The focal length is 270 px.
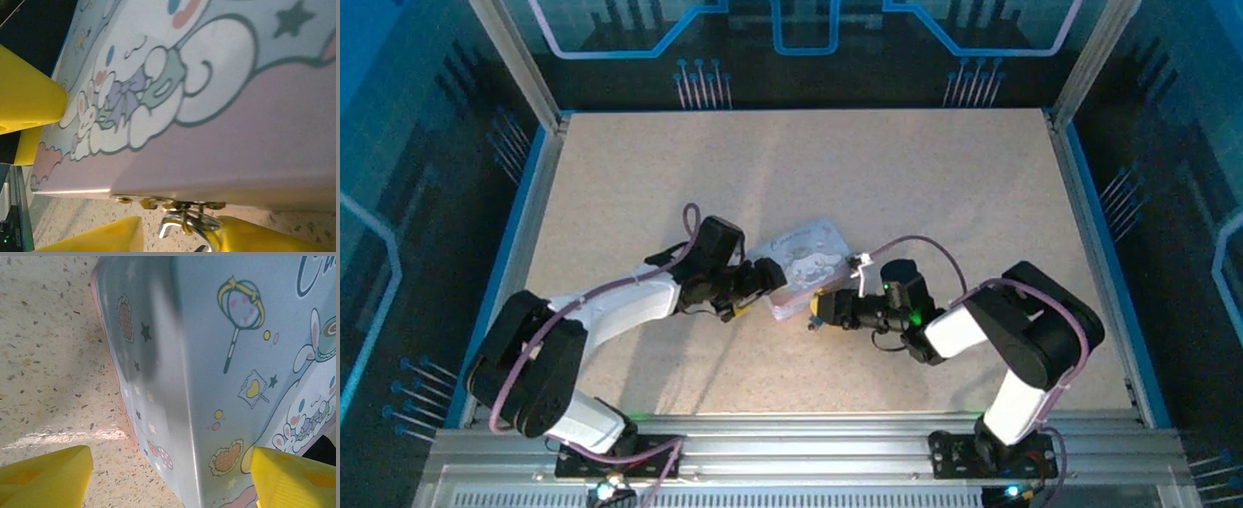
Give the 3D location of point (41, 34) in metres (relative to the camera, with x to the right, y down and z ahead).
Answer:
(-0.294, -0.213, 0.622)

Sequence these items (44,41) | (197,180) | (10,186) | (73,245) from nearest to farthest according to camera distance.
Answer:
1. (197,180)
2. (73,245)
3. (10,186)
4. (44,41)

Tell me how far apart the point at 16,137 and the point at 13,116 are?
9.8cm

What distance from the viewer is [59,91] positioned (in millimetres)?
117

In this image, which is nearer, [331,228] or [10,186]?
[331,228]

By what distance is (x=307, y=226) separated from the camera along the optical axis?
3.71 inches

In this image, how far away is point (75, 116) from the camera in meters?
0.104

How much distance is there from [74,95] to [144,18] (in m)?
0.054

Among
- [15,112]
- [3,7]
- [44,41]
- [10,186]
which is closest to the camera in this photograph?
[15,112]

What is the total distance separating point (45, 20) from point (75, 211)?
0.518 metres

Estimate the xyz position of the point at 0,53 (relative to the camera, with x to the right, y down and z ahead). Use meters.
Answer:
(-0.063, -0.027, 0.100)

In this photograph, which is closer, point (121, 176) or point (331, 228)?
point (121, 176)

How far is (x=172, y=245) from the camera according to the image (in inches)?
5.71

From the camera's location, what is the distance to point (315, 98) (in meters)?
0.032

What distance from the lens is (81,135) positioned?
0.296 feet

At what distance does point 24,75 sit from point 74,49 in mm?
38

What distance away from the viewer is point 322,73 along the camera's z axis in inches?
1.27

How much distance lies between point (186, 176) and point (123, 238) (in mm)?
39

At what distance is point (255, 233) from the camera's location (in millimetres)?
74

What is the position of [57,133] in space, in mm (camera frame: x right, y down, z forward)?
(-47, 3, 114)

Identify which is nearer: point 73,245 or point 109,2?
point 73,245

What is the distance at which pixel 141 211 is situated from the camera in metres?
0.178

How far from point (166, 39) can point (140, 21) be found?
21 millimetres
